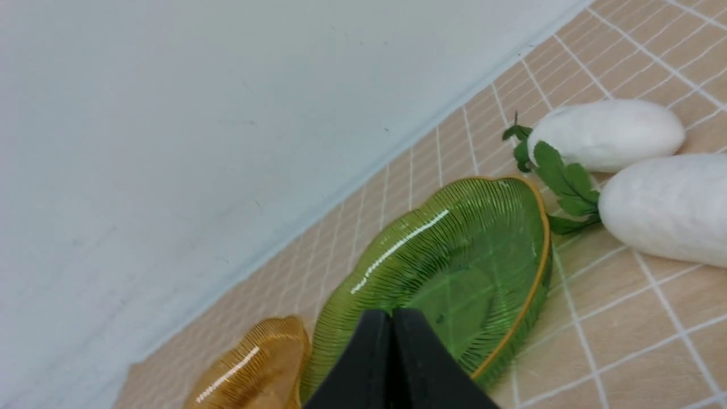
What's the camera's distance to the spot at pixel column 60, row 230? 78.8 centimeters
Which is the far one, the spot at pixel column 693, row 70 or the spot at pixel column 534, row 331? the spot at pixel column 693, row 70
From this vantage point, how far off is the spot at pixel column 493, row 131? 62.1 centimeters
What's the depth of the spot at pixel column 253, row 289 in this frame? 78.7 centimeters
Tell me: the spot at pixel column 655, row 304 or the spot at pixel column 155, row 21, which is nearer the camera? the spot at pixel column 655, row 304
